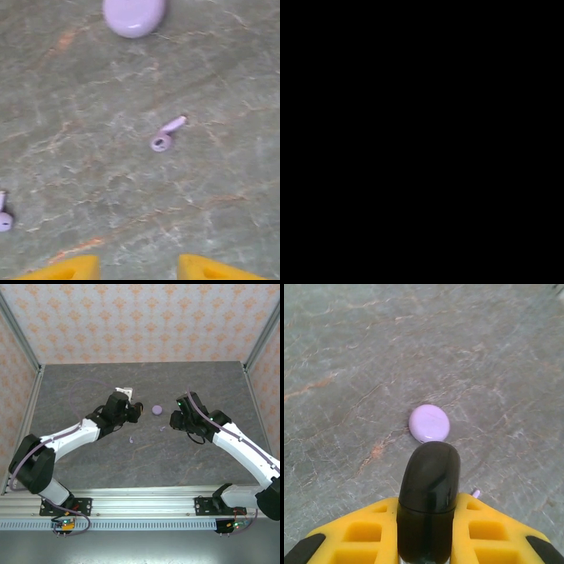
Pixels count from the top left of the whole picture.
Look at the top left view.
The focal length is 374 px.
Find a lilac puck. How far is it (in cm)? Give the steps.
Location: (133, 4)
Edge pixels: (102, 6), (166, 6)
Size in pixels = 166 - 102 = 64 px
True size ~ 5.0 cm
Distance = focal length * true size / size in pixels = 374 * 5.0 / 64 = 29.2 cm
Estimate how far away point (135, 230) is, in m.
0.279
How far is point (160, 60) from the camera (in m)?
0.289
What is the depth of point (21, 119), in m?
0.323
